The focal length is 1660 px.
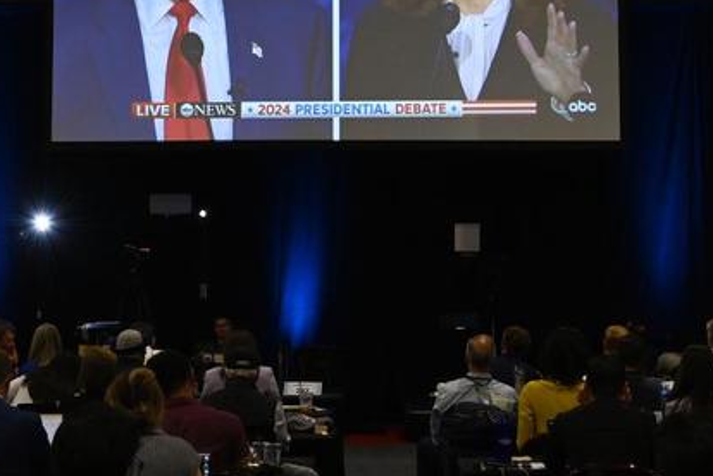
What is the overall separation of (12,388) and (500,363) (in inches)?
115

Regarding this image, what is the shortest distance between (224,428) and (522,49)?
736cm

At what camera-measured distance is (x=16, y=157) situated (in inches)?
582

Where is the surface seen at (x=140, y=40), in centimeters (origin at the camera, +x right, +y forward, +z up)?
(-169, 1294, 154)

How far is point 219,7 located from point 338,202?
2415 millimetres

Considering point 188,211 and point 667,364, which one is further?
point 188,211

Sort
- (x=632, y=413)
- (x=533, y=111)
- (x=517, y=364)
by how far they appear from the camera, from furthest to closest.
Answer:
1. (x=533, y=111)
2. (x=517, y=364)
3. (x=632, y=413)

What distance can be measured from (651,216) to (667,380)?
18.6 ft

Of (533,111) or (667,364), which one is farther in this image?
(533,111)

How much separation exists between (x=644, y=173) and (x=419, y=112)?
274 centimetres

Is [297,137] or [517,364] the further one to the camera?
[297,137]

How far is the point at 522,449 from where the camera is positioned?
7.37m

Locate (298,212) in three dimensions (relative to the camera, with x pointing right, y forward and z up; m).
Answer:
(-0.51, 14.68, 0.22)

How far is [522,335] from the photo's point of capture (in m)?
9.84

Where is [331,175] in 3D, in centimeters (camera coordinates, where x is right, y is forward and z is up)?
(-22, 1468, 56)

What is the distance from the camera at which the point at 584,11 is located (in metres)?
12.9

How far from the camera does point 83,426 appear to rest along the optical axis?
128 inches

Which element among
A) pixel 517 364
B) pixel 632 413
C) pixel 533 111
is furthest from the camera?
pixel 533 111

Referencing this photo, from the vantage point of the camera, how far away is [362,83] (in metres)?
12.9

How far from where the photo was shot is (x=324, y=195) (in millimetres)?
14680

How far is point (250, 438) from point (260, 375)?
1823mm

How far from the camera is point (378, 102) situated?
506 inches

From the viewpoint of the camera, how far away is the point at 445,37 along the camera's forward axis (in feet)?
42.2
